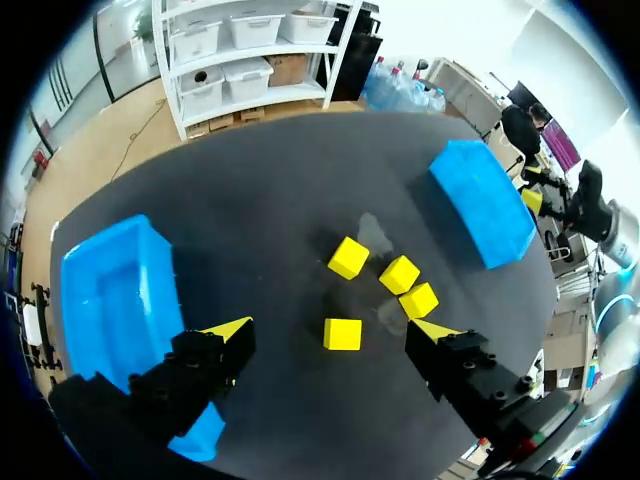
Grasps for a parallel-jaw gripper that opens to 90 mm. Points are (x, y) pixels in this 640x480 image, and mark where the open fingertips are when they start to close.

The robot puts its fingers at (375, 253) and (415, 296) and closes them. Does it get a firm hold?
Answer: No

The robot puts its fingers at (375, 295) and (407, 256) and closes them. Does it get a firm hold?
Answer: Yes

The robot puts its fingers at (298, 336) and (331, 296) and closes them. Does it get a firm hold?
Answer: No

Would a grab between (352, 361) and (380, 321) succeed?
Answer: No

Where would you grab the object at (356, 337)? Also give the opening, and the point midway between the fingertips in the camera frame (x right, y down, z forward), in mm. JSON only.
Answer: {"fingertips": [[314, 332], [362, 334]], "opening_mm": 52, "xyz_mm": [10, 93, 205]}

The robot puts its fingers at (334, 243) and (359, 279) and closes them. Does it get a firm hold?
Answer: Yes

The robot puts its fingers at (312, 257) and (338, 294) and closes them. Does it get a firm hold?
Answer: No

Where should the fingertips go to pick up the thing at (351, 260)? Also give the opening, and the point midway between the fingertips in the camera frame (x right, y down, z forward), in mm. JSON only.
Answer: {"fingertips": [[325, 248], [364, 274]], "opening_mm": 53, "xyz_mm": [17, 19, 235]}

